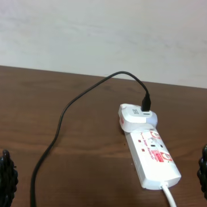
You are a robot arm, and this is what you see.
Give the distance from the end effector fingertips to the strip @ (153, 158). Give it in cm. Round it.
22 centimeters.
